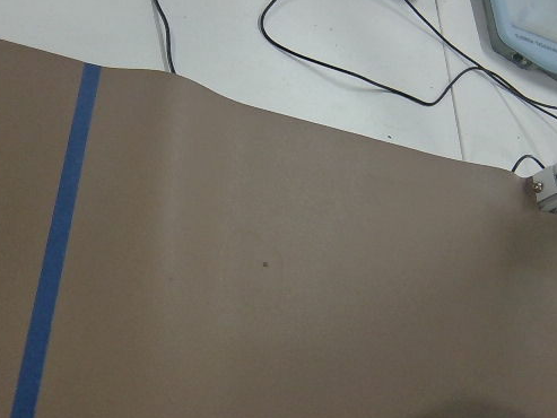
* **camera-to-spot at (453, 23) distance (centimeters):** 69.9
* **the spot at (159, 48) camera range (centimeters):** 49.0
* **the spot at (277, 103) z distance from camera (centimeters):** 52.1
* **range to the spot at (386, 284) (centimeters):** 35.7
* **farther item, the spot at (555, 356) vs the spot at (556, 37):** spot at (556, 37)
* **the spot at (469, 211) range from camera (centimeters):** 41.6
